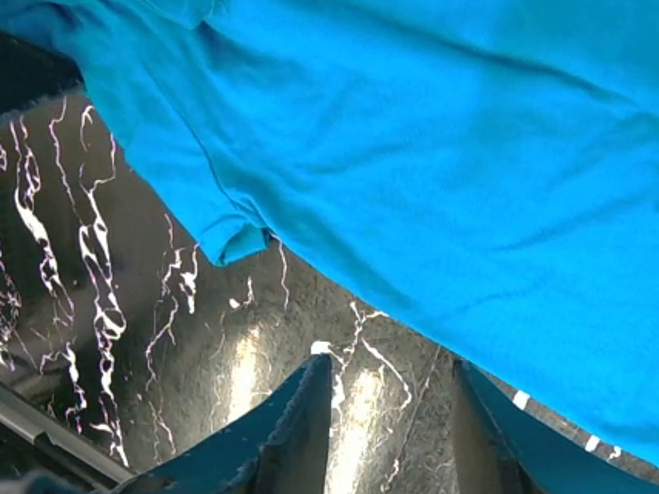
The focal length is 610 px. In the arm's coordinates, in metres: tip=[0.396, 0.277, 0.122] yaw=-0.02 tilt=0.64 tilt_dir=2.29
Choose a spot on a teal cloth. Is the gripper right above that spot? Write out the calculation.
Teal cloth: pixel (578, 143)
Going straight down, the gripper lands at: (511, 242)
Offset right in the picture ~ 0.021 m
Offset up in the picture ~ 0.039 m
Picture right, in the arm's axes = (cos(yaw), sin(yaw)) = (cos(-0.02), sin(-0.02)) = (1.000, -0.020)
Picture up, in the arm's axes = (-sin(yaw), cos(yaw)) = (0.020, 1.000)
Move = offset right * picture right + offset up * picture up = 0.021 * (1.000, -0.020) + 0.039 * (0.020, 1.000) = (0.022, 0.039) m
New position = tip + move = (0.396, 0.277) + (0.022, 0.039) = (0.418, 0.316) m
Distance to move = sqrt(0.022**2 + 0.039**2) = 0.045 m
Lined up (within 0.02 m)? 0.045 >= 0.02, so no
